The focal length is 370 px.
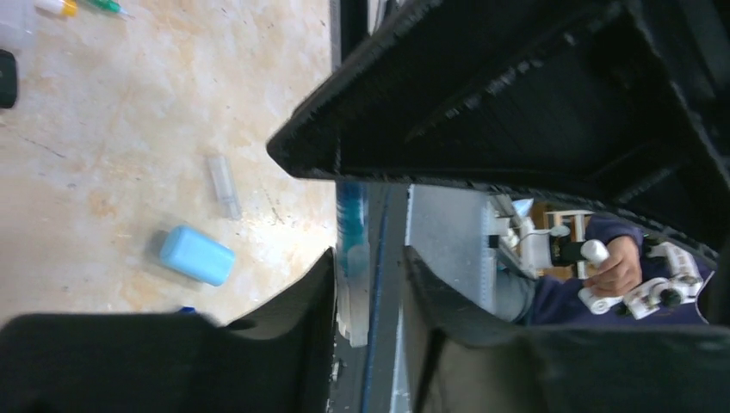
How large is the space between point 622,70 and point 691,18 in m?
0.013

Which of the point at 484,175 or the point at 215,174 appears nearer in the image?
the point at 484,175

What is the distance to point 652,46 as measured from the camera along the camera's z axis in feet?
0.209

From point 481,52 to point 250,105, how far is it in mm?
230

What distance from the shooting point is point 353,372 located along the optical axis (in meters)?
0.356

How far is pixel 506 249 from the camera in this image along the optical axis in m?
0.920

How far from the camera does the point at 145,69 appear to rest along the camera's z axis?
0.682 feet

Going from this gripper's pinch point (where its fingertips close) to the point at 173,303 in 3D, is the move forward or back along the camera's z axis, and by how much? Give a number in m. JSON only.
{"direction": "forward", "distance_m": 0.063}

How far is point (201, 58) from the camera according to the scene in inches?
9.42

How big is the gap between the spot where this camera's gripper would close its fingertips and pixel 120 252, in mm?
136

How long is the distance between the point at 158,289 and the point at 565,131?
212 mm

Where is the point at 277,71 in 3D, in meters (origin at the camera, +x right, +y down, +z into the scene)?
(-0.076, -0.109, 0.300)

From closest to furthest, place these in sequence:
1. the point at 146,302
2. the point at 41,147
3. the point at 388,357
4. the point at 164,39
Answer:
1. the point at 41,147
2. the point at 146,302
3. the point at 164,39
4. the point at 388,357

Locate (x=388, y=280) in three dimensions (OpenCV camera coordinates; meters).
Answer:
(0.020, 0.084, 0.425)

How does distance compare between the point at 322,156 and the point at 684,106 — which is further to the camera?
the point at 322,156

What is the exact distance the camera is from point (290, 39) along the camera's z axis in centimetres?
31.7

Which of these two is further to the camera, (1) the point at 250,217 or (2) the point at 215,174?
(1) the point at 250,217

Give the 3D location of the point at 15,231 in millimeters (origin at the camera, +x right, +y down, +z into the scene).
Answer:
(-151, 10, 156)

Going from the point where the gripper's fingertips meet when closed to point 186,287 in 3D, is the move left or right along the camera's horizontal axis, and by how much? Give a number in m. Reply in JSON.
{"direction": "left", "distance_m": 0.110}

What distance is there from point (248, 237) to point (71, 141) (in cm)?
11.7

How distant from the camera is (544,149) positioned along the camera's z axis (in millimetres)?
89

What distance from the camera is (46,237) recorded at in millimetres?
164

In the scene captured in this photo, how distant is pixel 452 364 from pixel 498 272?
91.8 centimetres

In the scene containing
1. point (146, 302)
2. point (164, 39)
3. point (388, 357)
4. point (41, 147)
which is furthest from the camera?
point (388, 357)

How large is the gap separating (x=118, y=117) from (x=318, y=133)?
16.0 cm

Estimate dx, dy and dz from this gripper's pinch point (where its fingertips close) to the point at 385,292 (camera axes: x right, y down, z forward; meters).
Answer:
(0.016, 0.076, 0.266)

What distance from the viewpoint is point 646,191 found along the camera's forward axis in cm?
8.3
